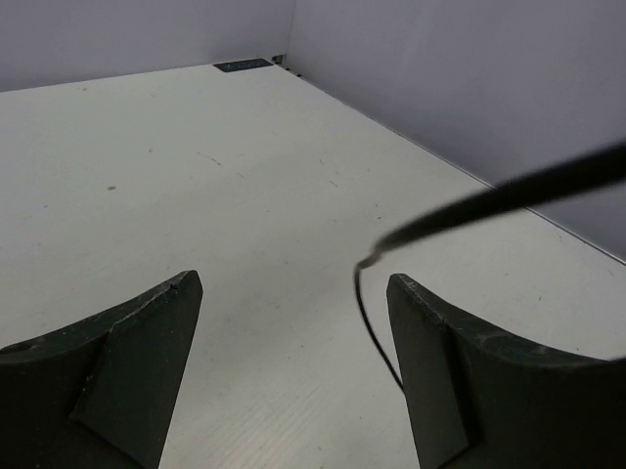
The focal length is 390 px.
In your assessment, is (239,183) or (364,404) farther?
(239,183)

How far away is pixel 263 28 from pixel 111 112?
0.339m

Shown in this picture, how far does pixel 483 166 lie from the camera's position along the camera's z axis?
1.861ft

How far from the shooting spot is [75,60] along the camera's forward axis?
47.8 centimetres

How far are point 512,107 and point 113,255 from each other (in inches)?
20.35

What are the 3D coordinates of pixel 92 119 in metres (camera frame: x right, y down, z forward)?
(-0.243, -0.136, 0.435)

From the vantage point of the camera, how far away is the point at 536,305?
0.363m

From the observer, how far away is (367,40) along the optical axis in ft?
2.017

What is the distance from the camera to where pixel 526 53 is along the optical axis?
481 mm

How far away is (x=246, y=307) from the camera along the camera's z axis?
29.7 centimetres

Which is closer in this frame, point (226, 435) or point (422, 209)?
point (226, 435)

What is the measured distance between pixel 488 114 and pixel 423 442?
0.541 meters

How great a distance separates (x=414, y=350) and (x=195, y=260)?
243mm

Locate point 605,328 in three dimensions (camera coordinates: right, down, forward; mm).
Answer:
(284, 86, 358)

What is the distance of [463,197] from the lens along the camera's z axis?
477 mm

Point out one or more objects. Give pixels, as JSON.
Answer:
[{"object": "thin cable", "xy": [359, 292]}]

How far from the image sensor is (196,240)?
0.335 metres

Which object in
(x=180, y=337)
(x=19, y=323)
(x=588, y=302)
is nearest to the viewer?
(x=180, y=337)
